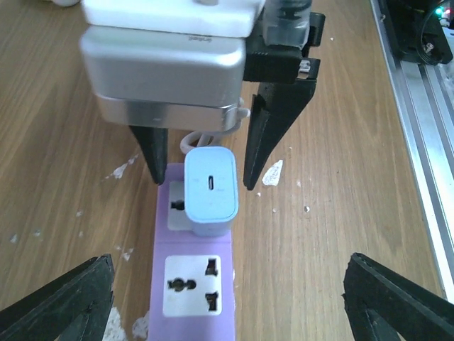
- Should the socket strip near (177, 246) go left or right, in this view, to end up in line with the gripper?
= right
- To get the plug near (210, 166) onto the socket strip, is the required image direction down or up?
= down
